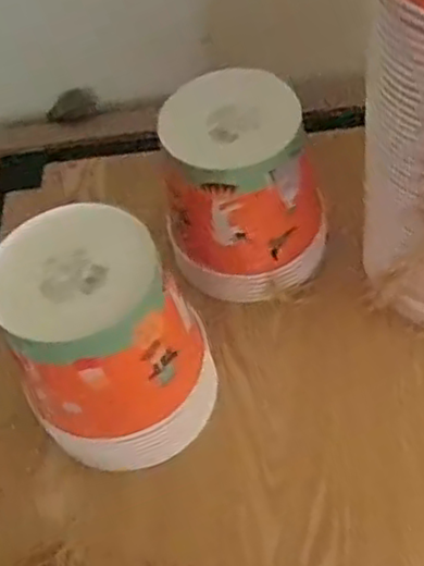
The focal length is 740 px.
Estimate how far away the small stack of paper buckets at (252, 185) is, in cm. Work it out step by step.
Edge pixels: (241, 68), (241, 302)
Actual span ≈ 22.5 cm
Span in pixels = 302 − 68 = 234 px
Distance = focal length × actual span ÷ span in pixels = 740 × 22.5 ÷ 234 = 71.2 cm
